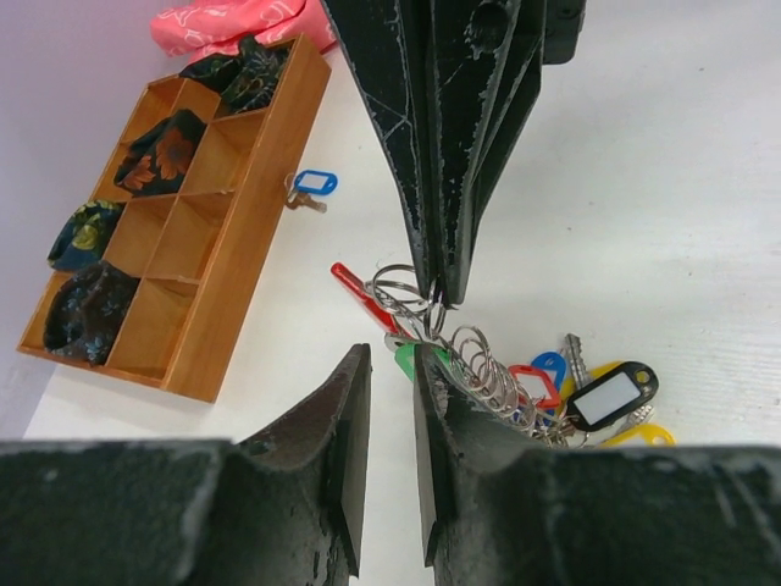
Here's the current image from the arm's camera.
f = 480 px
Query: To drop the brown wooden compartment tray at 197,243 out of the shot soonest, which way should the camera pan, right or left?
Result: Right.
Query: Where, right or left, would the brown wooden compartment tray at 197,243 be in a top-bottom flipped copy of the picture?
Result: Left.
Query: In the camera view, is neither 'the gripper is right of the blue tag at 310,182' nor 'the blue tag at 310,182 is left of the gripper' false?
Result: Yes.
